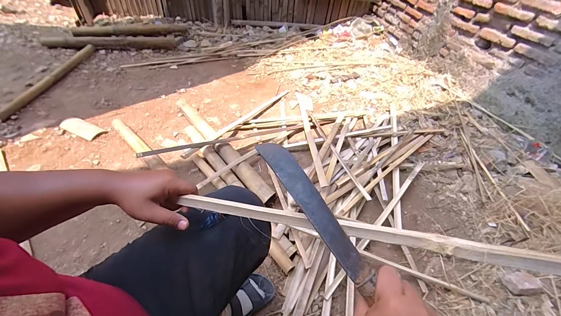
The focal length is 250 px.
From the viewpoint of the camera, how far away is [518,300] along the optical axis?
2.754 feet

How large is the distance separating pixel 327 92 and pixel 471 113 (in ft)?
3.088

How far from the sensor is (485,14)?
1.757m

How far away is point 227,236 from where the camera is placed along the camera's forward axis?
1.433ft

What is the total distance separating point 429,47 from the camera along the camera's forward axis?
208.7 centimetres

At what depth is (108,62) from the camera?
184.8 cm

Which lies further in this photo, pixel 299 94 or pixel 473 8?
pixel 473 8

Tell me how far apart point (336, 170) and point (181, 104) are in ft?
2.838

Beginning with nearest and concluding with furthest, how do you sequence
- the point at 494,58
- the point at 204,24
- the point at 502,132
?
1. the point at 502,132
2. the point at 494,58
3. the point at 204,24

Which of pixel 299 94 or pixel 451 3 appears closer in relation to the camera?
pixel 299 94

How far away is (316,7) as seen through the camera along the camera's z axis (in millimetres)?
2526

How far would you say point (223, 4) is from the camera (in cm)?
227.8

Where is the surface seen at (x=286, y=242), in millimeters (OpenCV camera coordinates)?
(20, 289, 845)

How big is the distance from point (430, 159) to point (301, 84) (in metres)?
0.914

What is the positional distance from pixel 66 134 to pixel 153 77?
682 mm

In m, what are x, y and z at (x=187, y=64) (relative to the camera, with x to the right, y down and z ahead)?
(-0.685, -0.687, 1.828)

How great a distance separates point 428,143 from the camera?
135.8 cm

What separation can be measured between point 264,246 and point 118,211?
739 millimetres

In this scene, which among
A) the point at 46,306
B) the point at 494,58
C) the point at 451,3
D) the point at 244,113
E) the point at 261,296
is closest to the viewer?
the point at 46,306

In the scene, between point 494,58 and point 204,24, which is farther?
point 204,24

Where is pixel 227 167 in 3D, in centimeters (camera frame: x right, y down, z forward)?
(-21.3, 3.6, 99.9)

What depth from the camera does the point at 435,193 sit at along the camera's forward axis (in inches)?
45.70

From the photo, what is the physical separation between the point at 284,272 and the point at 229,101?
1047 mm
